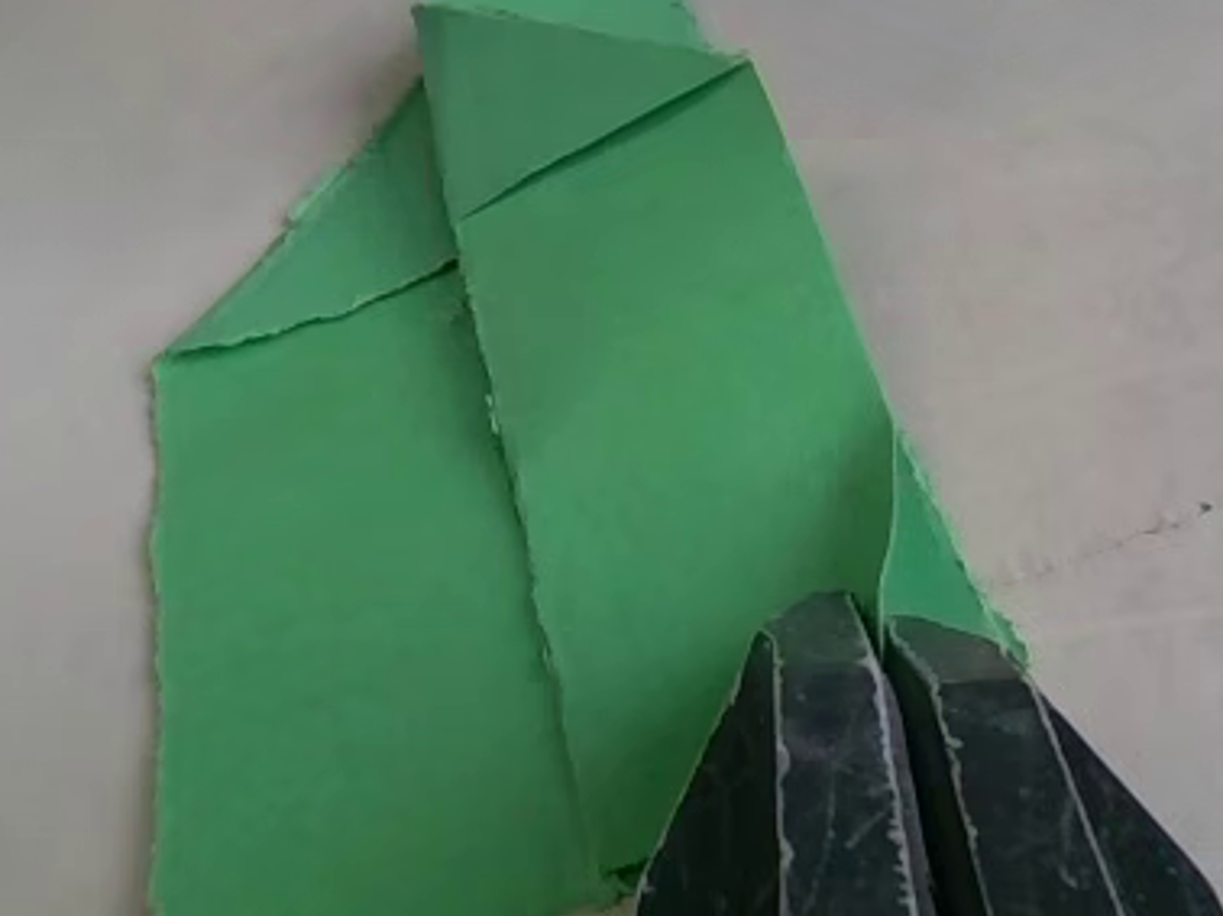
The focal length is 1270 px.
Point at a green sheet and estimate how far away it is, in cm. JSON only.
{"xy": [532, 422], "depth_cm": 12.5}
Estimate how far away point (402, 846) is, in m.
0.104
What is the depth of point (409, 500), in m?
0.125
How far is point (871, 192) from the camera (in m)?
0.131
